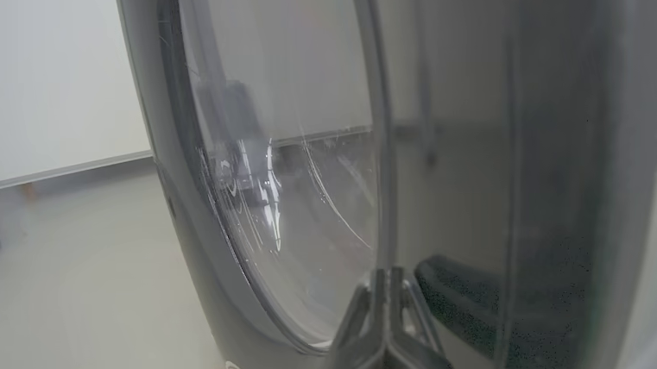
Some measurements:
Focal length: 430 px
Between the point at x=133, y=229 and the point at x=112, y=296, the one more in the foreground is the point at x=112, y=296.
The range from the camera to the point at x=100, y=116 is 121.5 centimeters.
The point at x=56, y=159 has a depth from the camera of 119.5 centimeters.
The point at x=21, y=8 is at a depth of 101.7 centimeters.
